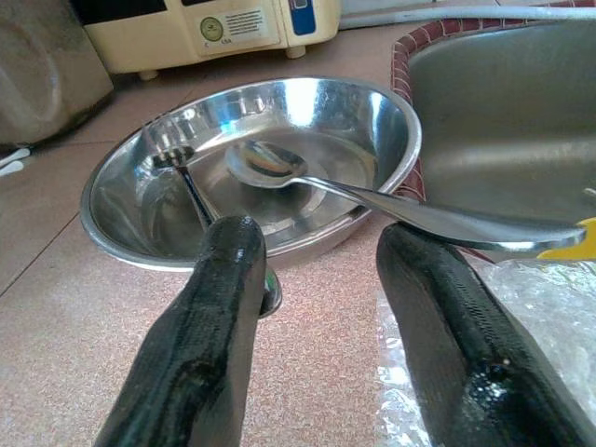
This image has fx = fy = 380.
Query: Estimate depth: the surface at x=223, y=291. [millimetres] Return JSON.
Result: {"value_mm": 68}
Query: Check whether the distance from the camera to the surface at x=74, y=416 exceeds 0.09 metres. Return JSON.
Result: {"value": true}
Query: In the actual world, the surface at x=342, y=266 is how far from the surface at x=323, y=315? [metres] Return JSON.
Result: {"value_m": 0.024}
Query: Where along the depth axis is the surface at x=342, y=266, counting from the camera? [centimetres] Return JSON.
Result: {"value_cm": 15.7}
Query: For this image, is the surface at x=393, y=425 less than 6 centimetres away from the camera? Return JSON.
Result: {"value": false}
